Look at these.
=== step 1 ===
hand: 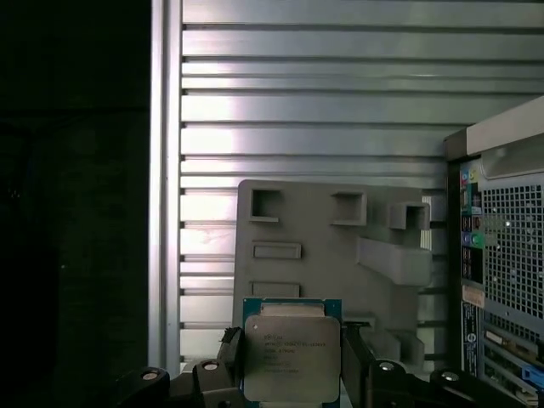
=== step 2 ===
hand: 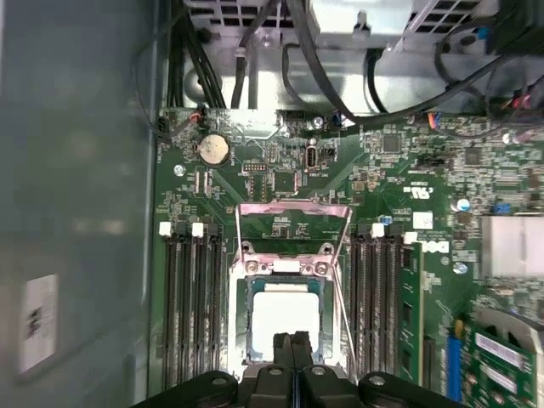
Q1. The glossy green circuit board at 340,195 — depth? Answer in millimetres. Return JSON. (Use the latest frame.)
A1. {"result_mm": 233}

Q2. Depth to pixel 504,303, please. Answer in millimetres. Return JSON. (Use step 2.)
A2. {"result_mm": 231}

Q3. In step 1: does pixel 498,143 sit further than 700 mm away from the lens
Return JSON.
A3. {"result": false}

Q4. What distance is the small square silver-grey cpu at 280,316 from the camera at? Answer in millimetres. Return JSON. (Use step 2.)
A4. {"result_mm": 219}

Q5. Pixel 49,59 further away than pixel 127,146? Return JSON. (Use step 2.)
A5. {"result": false}

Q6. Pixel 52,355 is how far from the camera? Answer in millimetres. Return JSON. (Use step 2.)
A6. {"result_mm": 126}

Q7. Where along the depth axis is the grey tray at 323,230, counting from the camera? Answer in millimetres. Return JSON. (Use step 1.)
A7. {"result_mm": 397}

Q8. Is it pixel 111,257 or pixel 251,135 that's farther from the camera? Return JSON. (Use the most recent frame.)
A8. {"result": "pixel 251,135"}

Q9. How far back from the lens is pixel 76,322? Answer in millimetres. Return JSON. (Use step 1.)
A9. {"result_mm": 1204}

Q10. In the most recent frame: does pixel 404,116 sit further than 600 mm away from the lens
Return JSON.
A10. {"result": false}

